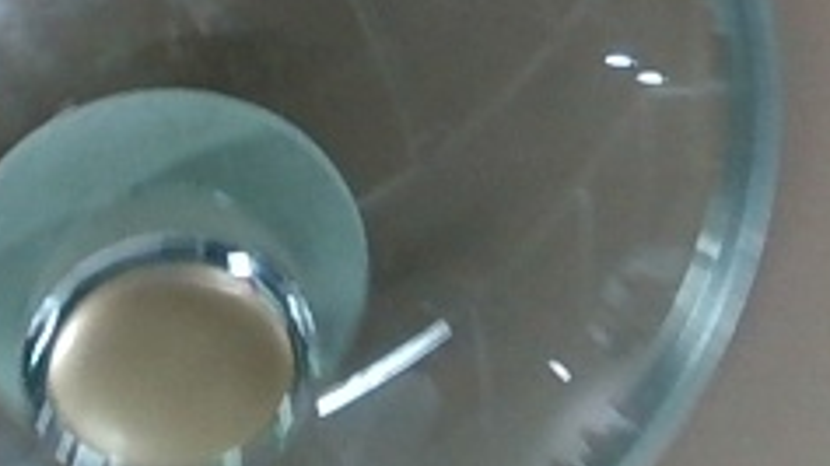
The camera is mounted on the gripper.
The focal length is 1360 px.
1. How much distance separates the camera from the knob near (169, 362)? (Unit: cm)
roughly 21.8 cm
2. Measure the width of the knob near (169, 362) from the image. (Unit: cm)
roughly 6.4 cm
